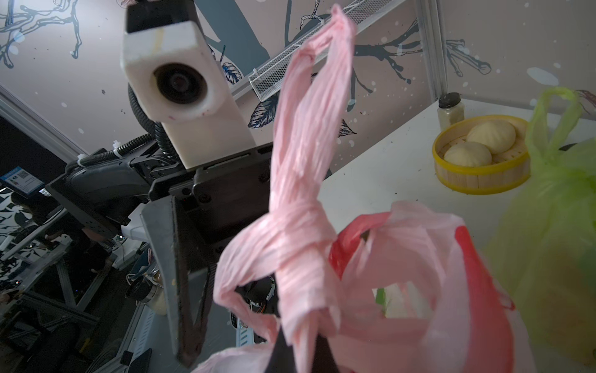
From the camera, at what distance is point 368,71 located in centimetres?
66.6

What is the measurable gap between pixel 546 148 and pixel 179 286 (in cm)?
38.6

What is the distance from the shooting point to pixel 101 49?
0.490m

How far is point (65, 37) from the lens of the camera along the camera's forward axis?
466mm

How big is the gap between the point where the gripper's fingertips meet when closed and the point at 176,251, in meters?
0.063

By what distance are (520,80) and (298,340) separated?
2.525 ft

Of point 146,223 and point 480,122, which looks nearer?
point 146,223

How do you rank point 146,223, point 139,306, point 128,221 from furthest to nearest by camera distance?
1. point 139,306
2. point 128,221
3. point 146,223

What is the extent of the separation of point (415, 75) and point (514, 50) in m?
0.244

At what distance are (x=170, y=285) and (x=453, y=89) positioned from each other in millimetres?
903

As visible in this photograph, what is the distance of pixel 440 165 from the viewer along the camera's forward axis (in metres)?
0.447

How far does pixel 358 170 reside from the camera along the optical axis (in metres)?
0.658

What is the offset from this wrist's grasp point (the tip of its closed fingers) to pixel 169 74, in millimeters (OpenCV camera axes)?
(-56, -95, -5)

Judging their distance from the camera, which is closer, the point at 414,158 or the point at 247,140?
the point at 247,140

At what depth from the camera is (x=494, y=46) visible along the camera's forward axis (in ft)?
1.753

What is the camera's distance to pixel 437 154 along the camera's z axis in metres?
0.469

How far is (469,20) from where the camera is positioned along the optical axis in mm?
556

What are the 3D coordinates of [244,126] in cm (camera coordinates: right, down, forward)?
(-3.6, -3.6, 13.9)

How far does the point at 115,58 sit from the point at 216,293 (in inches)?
26.08

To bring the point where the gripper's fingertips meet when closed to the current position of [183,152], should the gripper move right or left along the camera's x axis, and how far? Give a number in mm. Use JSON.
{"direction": "left", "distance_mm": 74}

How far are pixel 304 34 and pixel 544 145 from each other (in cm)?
55.1

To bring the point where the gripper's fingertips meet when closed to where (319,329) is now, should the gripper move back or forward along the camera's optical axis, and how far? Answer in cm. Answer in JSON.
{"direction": "back", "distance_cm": 2.6}

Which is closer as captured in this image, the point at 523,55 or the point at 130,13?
the point at 130,13

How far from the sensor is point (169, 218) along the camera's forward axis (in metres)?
0.116

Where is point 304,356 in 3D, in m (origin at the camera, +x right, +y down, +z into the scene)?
(0.002, 0.048, 0.063)

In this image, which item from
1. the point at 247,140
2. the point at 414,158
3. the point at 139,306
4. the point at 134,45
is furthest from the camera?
the point at 139,306

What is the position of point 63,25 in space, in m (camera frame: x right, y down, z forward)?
(-0.516, -0.324, 0.457)
